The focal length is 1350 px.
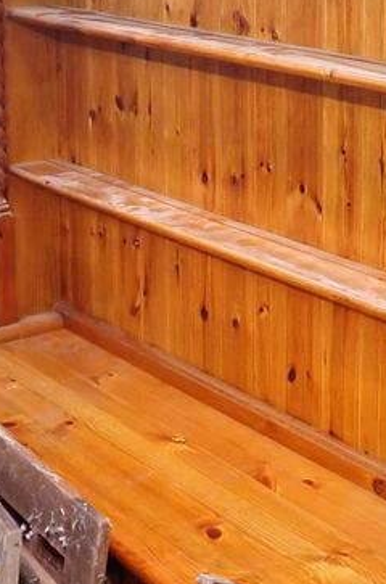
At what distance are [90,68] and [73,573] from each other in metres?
1.07

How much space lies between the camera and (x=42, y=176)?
97.6 inches

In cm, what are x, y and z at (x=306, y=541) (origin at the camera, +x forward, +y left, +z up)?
(181, -15, -33)

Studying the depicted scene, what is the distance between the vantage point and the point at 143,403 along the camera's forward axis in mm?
2258

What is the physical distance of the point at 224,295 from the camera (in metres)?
2.19

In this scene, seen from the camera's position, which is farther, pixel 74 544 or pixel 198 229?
pixel 198 229

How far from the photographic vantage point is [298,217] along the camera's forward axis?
6.67 ft

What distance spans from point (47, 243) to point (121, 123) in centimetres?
34

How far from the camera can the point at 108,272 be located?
2.49 m

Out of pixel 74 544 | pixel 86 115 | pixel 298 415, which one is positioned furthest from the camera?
pixel 86 115

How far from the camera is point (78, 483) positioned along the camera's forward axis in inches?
78.2

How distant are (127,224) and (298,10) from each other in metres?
0.60

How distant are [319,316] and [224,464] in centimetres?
26

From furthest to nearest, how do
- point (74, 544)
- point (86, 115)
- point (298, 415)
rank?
point (86, 115) > point (298, 415) > point (74, 544)

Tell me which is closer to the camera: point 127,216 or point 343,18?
point 343,18

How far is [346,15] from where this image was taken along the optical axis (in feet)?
6.13

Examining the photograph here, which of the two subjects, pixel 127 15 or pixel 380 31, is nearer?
pixel 380 31

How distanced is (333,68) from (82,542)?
69 centimetres

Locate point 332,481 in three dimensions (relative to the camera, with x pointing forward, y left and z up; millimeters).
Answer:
(1978, -203, -275)

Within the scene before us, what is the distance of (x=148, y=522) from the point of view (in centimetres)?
187

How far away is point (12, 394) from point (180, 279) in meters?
0.35

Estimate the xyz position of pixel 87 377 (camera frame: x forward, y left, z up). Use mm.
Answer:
(2375, 184, -148)

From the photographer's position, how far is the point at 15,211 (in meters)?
2.57
